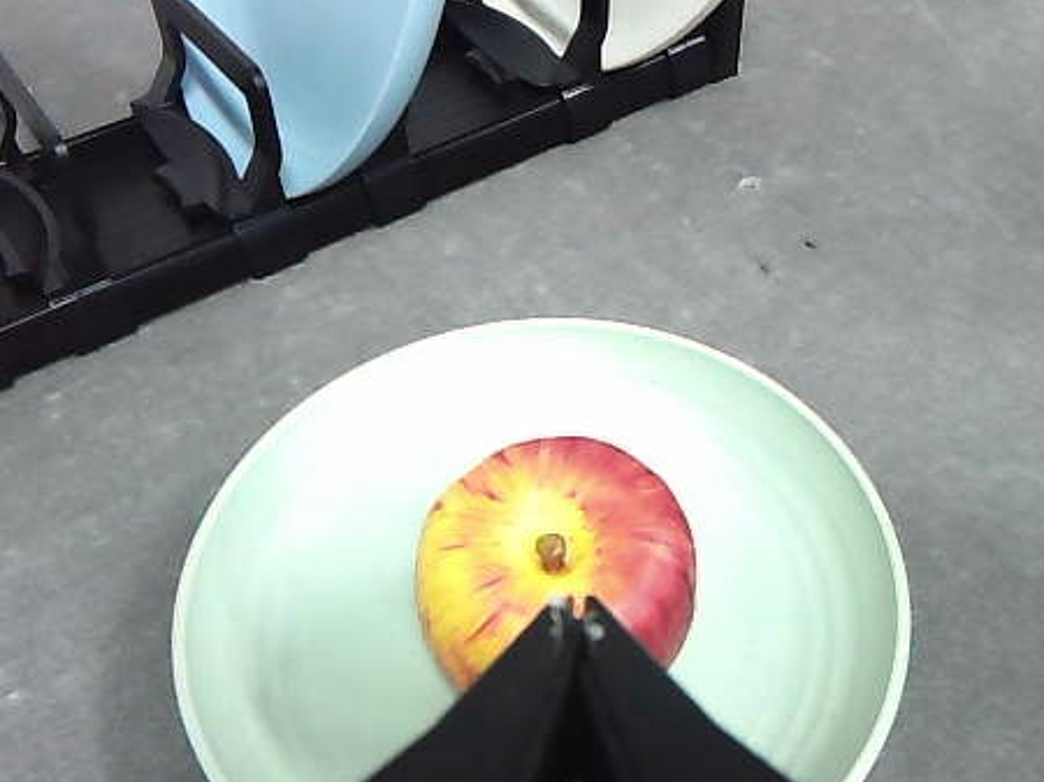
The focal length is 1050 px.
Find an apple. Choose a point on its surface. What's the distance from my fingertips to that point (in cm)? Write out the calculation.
Where the fingertips would meet: pixel (573, 632), depth ≈ 13.3 cm
Apple: pixel (564, 520), depth ≈ 28.7 cm
Forward = object depth - fingertip depth = 28.7 - 13.3 = 15.4 cm
Right of the fingertips ≈ -0.2 cm
Down from the fingertips ≈ 0.1 cm
Distance = sqrt(forward^2 + right^2 + down^2) = sqrt(15.4^2 + (-0.2)^2 + 0.1^2) = 15.4 cm
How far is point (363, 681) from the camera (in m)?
0.295
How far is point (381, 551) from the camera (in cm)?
32.3
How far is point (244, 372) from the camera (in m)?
0.387
